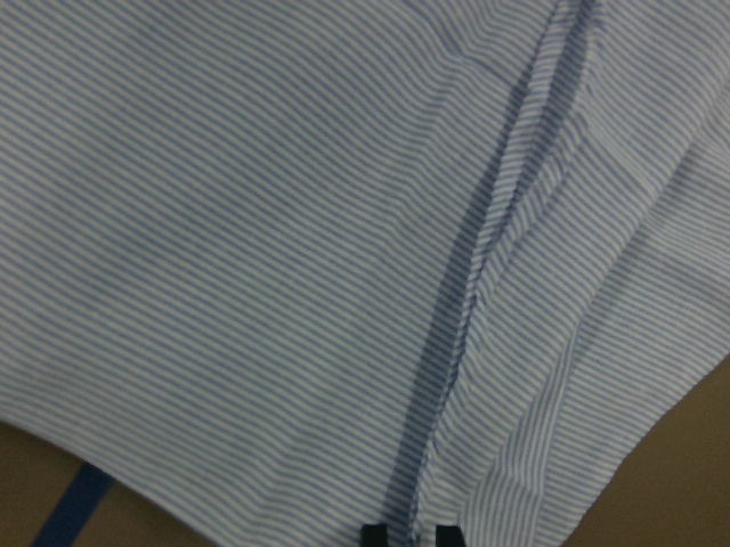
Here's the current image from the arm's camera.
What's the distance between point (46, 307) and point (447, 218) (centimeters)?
It comes to 11.7 centimeters.
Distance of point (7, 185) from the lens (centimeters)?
That's 13.6 centimeters.
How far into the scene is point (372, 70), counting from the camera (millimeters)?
Close to 156 millimeters.
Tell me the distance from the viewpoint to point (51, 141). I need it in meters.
Somewhere near 0.139 meters.
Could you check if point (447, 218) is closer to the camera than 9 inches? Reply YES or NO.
YES
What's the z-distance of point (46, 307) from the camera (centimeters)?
Close to 14.0 centimeters.
